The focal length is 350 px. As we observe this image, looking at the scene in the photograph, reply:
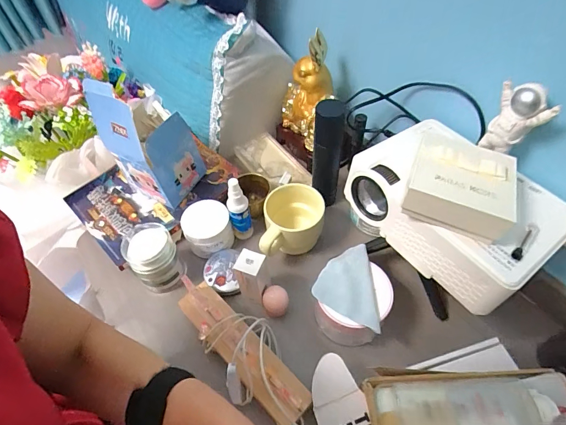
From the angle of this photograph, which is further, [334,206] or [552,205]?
[334,206]

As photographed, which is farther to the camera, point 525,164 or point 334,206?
point 334,206

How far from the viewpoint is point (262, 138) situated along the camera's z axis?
66.5 centimetres

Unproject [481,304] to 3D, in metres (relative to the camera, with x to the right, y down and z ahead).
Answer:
(0.196, 0.090, 0.341)

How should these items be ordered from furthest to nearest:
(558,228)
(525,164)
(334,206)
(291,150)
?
(291,150)
(334,206)
(525,164)
(558,228)

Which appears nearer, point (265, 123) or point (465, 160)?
point (465, 160)

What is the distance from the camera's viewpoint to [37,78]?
2.267 feet

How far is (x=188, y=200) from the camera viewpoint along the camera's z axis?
0.54 metres

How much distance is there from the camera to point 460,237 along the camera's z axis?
329 mm

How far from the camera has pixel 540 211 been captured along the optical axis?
0.36 meters

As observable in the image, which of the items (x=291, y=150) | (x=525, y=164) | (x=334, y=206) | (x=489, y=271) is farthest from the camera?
(x=291, y=150)

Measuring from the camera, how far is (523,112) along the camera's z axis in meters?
0.34

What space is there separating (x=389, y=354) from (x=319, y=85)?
39.7 cm

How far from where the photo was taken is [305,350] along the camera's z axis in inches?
17.82

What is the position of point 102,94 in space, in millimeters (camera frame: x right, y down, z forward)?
(-227, -148, 437)

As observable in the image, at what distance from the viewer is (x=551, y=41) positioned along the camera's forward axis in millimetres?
466

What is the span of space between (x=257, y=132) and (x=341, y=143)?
183mm

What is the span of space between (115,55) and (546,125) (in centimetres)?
92.7

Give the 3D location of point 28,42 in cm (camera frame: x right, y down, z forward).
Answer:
(-107.3, -71.5, 147.3)

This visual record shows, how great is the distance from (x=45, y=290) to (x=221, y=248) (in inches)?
10.18

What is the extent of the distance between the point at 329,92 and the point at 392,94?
0.326 ft

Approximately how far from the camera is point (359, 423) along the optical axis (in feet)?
1.12

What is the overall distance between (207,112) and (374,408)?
49.5 centimetres
